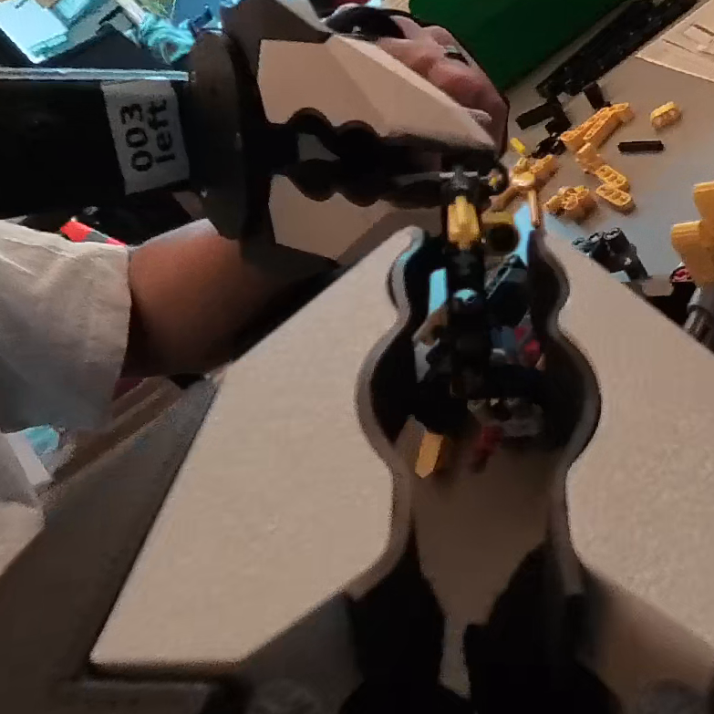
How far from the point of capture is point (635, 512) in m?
0.074

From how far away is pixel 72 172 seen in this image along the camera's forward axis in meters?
0.261

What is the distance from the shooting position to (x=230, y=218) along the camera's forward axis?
10.89 inches

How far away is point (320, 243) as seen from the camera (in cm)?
23.0

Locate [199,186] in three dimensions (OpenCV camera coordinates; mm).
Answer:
(-57, -69, 298)

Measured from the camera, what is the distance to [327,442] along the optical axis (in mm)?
88

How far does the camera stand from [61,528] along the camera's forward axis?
3.29 inches

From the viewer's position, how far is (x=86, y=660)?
0.071 meters

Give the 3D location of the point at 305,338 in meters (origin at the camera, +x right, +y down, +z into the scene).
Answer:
(-0.006, -0.003, 0.106)

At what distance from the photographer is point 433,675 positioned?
0.217 metres

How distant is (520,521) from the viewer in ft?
0.773
